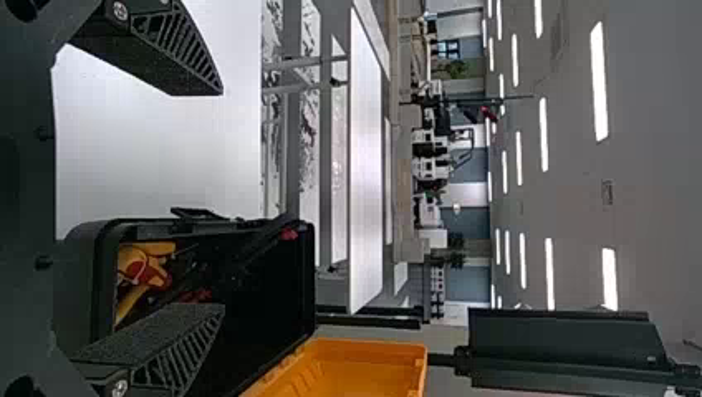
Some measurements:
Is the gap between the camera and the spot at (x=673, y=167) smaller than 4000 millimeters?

yes

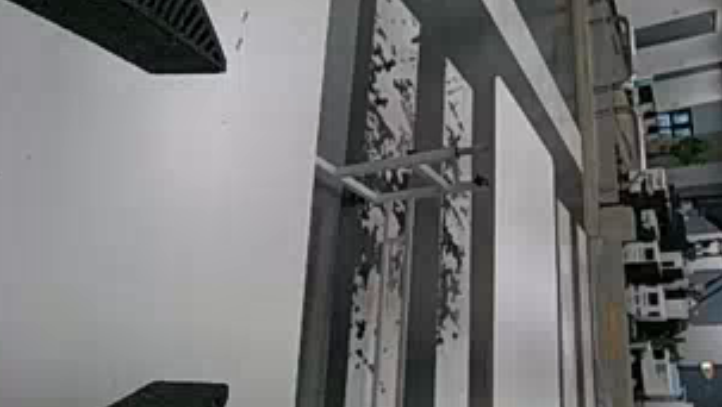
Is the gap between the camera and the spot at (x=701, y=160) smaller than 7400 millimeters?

no

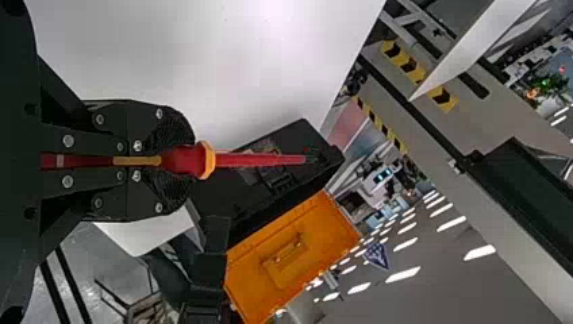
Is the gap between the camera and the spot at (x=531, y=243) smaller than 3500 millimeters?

yes

